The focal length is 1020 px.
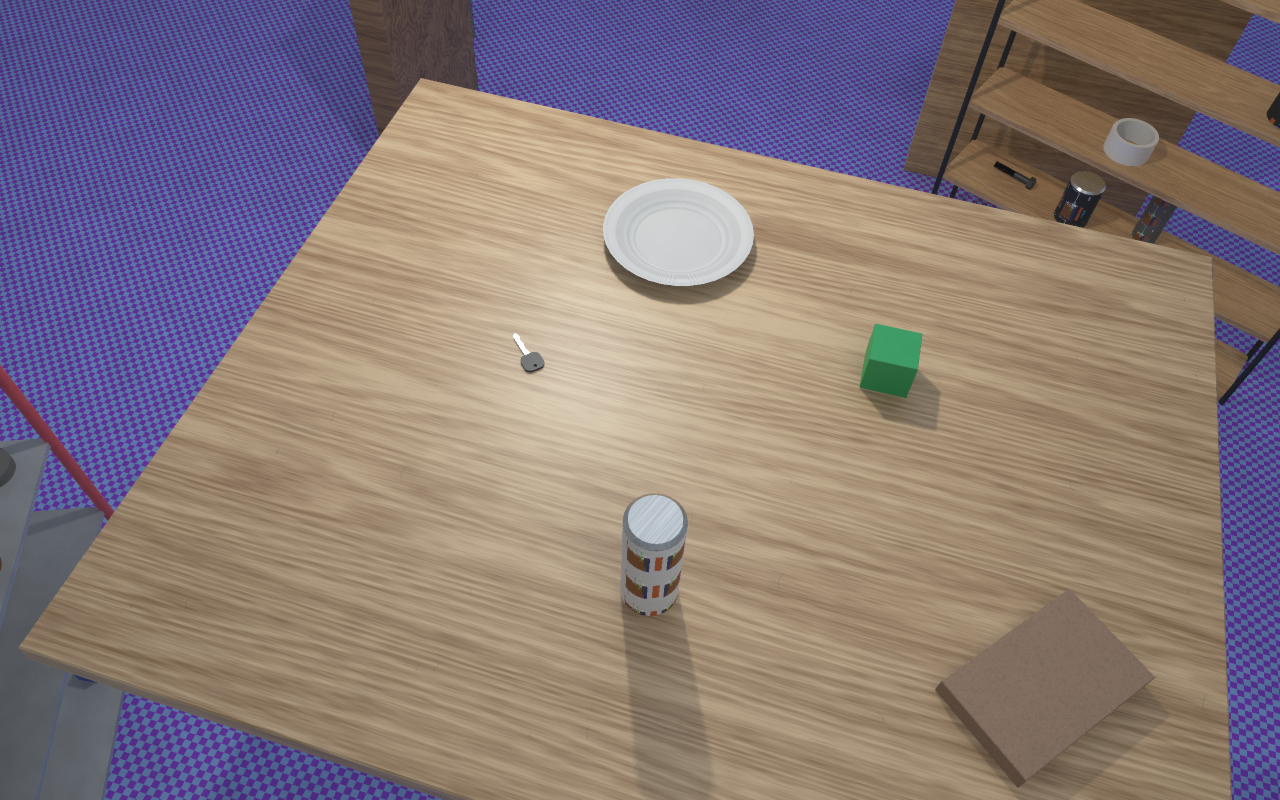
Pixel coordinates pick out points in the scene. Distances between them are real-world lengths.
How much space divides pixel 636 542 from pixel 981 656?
32.5 centimetres

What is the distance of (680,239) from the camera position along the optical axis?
1.191m

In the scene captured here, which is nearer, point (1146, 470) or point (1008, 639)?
point (1008, 639)

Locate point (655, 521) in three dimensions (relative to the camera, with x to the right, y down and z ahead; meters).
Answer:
(0.013, 0.098, 0.822)

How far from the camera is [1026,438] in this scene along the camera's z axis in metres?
1.045

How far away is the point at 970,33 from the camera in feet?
7.617

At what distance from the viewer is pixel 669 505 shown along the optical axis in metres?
0.831

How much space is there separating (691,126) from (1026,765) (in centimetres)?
219.2

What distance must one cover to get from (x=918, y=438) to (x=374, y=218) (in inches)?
26.33

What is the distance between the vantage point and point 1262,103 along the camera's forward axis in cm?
188.5

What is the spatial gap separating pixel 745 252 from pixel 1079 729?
596mm

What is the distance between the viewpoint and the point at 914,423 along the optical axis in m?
1.052

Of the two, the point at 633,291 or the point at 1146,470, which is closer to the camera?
the point at 1146,470

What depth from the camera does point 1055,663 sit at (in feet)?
2.887

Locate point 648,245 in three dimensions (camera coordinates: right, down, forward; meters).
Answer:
(0.010, -0.180, 1.184)

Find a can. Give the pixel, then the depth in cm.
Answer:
[652,553], 81.5 cm

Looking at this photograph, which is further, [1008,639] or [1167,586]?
[1167,586]

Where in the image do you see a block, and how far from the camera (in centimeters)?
(891, 360), 103.6 centimeters

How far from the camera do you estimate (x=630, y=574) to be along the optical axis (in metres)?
0.863
